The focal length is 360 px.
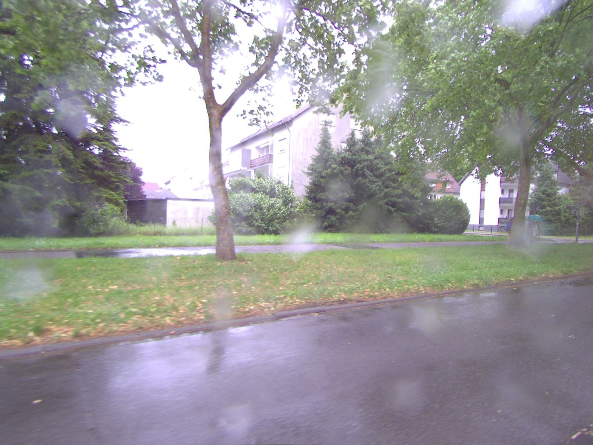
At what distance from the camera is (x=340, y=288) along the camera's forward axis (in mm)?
7124

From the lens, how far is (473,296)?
872cm

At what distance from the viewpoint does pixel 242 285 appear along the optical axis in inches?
274

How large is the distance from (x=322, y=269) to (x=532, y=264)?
7.18 meters

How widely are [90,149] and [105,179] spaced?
76.7 inches

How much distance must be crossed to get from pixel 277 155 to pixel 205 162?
95.9 ft

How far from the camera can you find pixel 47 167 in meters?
17.4

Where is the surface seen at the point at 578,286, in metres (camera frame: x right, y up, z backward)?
(6.79, -1.49, -9.09)

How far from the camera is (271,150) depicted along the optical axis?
39129 millimetres

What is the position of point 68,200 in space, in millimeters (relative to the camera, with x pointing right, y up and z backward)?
(-11776, 1084, -18341)

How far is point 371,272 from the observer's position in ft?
29.5

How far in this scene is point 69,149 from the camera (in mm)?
20069

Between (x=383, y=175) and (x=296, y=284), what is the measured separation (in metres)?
28.4

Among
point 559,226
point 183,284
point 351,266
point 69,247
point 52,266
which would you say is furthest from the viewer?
point 559,226

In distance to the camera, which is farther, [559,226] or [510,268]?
[559,226]

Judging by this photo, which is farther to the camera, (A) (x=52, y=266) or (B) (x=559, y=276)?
(B) (x=559, y=276)

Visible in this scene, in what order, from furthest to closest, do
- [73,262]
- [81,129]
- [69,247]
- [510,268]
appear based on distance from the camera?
[81,129]
[69,247]
[510,268]
[73,262]

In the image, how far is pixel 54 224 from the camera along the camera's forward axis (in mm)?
23589

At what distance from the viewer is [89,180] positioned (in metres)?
19.0

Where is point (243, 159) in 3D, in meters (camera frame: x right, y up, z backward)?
(-6.53, 7.43, -44.68)

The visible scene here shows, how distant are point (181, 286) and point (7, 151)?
16631 millimetres

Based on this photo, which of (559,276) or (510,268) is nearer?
(510,268)

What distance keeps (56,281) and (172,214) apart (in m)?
21.9
